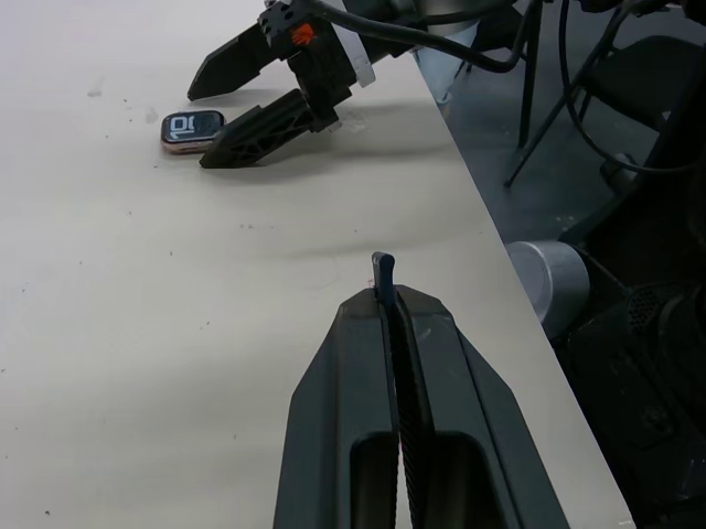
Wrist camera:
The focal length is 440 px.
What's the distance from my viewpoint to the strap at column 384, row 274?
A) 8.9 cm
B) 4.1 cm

A

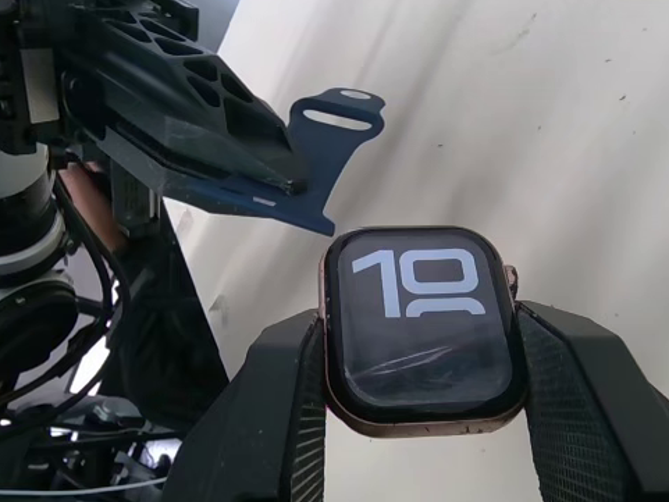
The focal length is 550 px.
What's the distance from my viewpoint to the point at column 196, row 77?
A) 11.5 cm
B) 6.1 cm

A

